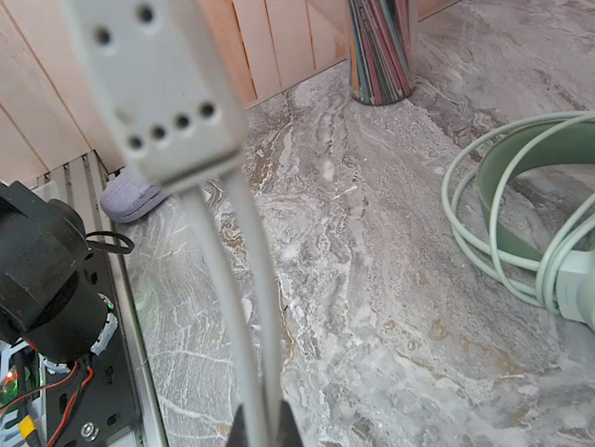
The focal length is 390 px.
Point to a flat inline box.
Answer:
(146, 81)

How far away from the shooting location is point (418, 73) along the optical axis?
539 mm

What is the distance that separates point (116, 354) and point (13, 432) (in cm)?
9.4

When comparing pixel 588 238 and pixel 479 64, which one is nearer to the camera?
pixel 588 238

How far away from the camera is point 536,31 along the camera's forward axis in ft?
1.798

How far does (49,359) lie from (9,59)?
377 mm

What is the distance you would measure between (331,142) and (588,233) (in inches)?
10.88

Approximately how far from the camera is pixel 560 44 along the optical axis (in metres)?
0.518

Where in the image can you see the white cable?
(270, 293)

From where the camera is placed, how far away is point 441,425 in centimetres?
26.6

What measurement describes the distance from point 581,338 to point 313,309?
183 mm

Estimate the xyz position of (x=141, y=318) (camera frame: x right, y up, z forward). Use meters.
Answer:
(-0.147, -0.082, 0.357)

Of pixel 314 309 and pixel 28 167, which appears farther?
pixel 28 167

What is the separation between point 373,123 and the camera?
48.6 centimetres

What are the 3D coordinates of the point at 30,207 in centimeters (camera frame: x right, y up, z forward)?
(-18.1, 1.0, 24.8)

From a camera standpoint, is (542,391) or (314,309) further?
(314,309)

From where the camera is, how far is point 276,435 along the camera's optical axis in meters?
0.080

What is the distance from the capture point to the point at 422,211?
0.381 meters

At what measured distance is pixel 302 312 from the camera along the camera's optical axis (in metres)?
0.333
